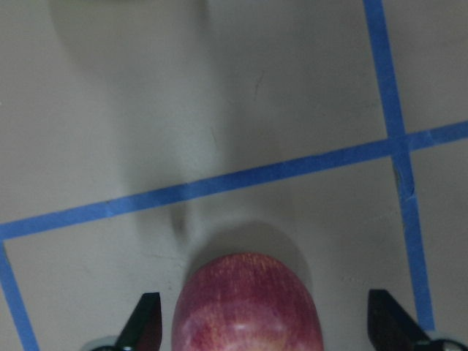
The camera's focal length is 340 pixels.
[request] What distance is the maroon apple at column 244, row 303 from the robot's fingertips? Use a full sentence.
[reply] Measured at the fingertips, my distance to the maroon apple at column 244, row 303 is 0.7 in.
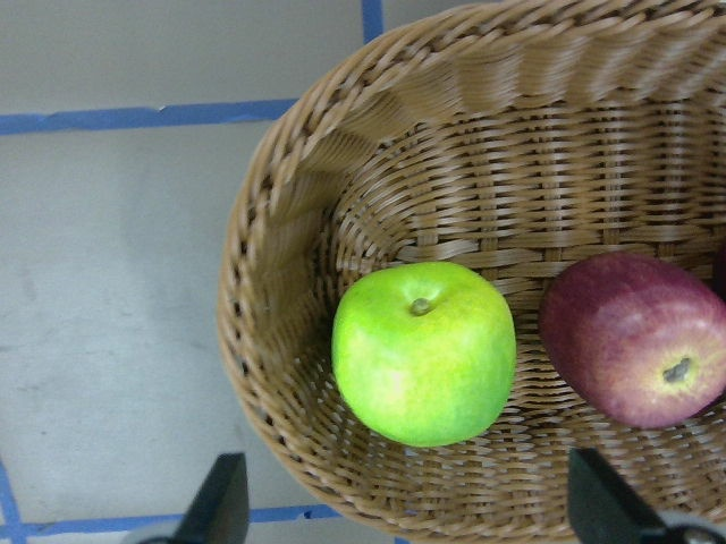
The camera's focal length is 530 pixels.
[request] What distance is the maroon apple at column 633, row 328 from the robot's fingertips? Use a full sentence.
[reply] Measured at the fingertips, my distance to the maroon apple at column 633, row 328 is 4.8 in.
